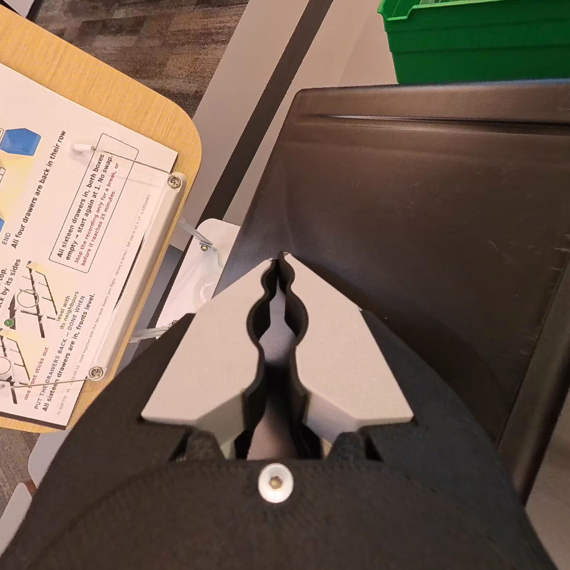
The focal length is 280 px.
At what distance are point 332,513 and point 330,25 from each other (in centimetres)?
60.6

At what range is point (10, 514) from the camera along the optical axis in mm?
517

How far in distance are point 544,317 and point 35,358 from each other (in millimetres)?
356

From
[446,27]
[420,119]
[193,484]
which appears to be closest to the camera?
[193,484]

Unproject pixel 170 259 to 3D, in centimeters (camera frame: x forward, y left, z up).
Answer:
(49.1, 20.4, 4.4)

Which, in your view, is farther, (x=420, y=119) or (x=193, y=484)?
(x=420, y=119)

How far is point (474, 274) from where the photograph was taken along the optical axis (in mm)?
114

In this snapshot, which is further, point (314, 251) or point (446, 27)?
point (446, 27)

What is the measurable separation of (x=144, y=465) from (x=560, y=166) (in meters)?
0.17

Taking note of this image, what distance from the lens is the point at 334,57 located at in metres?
0.44

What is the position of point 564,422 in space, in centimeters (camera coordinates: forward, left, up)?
(25.1, -24.4, -12.1)

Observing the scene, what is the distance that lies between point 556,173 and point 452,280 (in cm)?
5.4

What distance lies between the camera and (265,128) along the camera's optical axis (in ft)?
1.52

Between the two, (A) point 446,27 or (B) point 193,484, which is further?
(A) point 446,27

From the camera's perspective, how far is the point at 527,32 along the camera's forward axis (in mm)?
268

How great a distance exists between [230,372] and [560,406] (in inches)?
4.52

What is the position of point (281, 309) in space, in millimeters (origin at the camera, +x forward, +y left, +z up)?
(147, 2, -14)

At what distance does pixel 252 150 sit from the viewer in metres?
0.47

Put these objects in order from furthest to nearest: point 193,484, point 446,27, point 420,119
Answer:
1. point 446,27
2. point 420,119
3. point 193,484

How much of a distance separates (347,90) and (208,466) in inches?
7.31

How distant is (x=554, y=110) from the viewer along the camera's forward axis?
4.54 inches

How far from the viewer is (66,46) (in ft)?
0.80

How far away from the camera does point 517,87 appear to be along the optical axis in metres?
0.12
